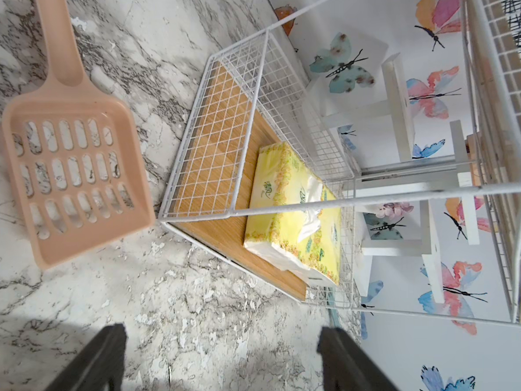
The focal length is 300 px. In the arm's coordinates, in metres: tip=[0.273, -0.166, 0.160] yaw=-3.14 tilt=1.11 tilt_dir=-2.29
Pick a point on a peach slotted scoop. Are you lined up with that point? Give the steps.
Peach slotted scoop: pixel (67, 132)
Going straight down, the gripper lands at: (31, 302)
Error right in the picture ≈ 0.004 m
Error up in the picture ≈ 0.104 m
Picture right, in the arm's axes = (cos(yaw), sin(yaw)) = (cos(-3.14), sin(-3.14)) = (-1.000, -0.002)
Picture up, in the arm's axes = (-sin(yaw), cos(yaw)) = (0.002, -1.000)
Move = error right · picture right + error up · picture up = 0.004 · (-1.000, -0.002) + 0.104 · (0.002, -1.000) = (-0.004, -0.104) m
Target = tip + move = (0.273, -0.166) + (-0.004, -0.104) = (0.269, -0.270) m
Distance to move = √((-0.004)² + (-0.104)²) = 0.104 m
Lined up (within 0.02 m)? 0.104 ≥ 0.02, so no
